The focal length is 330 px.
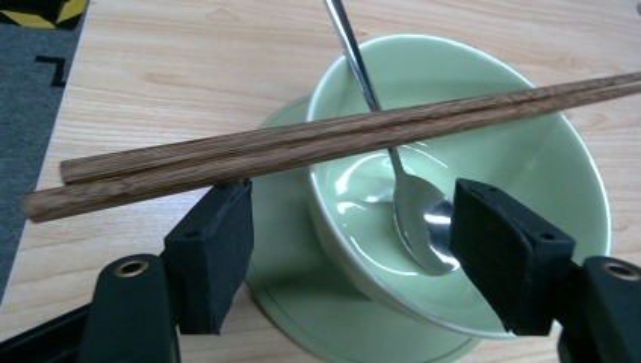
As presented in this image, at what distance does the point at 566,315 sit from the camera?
0.065m

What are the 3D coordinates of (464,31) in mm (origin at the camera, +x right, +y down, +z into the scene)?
(122, -128, 276)

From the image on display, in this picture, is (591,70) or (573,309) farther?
(591,70)

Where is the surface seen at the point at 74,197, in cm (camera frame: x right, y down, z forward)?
(-6.4, 0.4, 8.5)

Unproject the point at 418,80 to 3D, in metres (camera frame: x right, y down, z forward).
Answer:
(0.046, -0.048, 0.156)

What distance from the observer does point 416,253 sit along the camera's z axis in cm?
14.8

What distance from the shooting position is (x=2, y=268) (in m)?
0.635

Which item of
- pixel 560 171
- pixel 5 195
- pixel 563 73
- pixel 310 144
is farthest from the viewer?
pixel 5 195

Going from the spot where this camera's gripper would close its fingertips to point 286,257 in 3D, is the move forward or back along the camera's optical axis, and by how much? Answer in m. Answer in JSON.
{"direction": "forward", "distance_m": 0.041}

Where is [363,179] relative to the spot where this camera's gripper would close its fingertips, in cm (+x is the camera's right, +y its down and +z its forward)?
(1.3, -0.9, 5.8)

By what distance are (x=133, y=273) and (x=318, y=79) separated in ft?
0.571

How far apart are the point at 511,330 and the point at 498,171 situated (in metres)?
0.111

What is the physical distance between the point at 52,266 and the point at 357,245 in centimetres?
13.0

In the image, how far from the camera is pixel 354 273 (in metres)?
0.102

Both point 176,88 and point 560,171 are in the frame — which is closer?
point 560,171

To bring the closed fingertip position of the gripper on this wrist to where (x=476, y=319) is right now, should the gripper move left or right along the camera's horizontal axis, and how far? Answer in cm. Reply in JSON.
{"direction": "right", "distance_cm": 3.9}

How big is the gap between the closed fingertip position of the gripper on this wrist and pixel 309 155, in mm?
31

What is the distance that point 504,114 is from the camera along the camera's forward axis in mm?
130

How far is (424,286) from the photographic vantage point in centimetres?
15.2

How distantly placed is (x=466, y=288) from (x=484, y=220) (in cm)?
8.3

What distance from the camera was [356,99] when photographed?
0.484 feet

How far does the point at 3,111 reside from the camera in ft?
2.542

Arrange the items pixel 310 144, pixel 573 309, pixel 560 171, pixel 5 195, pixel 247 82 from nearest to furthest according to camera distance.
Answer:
pixel 573 309
pixel 310 144
pixel 560 171
pixel 247 82
pixel 5 195

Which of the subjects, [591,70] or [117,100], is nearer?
[117,100]

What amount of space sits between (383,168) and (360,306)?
2.77 inches

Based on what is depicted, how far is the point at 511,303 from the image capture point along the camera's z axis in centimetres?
7.2

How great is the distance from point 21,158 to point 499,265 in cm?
97.5
